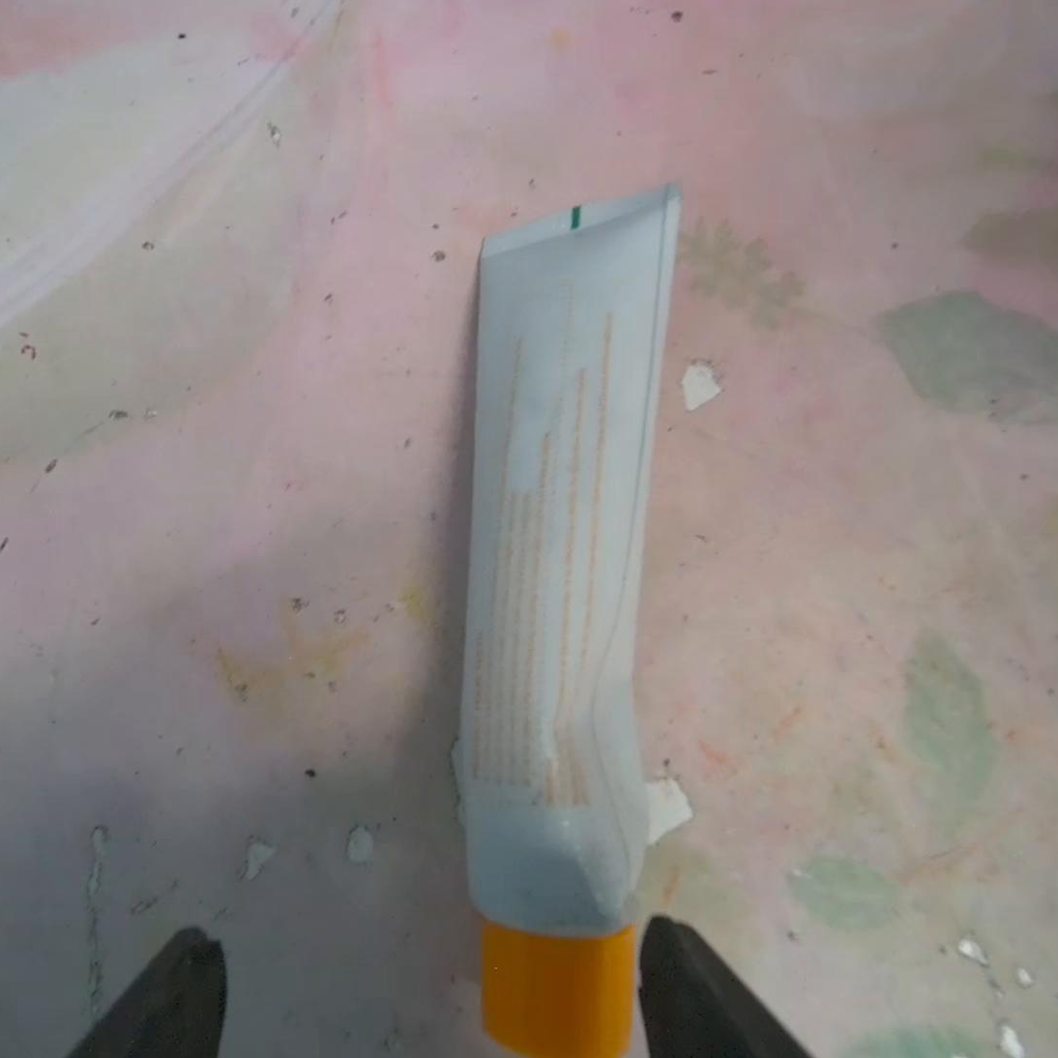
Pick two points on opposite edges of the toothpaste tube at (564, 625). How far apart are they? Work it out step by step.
Real size ≈ 3.3 cm
Edges: (465, 622), (636, 628)
Size in pixels = sqrt((636 - 465)^2 + (628 - 622)^2) = 171 px
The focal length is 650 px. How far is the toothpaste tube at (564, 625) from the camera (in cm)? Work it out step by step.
Distance = focal length * real size / size in pixels = 650 * 3.3 / 171 = 12.5 cm
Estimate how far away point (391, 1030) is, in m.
0.129
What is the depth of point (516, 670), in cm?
12.2
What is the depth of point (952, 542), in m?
0.141
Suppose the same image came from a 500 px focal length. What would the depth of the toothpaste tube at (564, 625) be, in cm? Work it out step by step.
Distance = focal length * real size / size in pixels = 500 * 3.3 / 171 = 9.6 cm
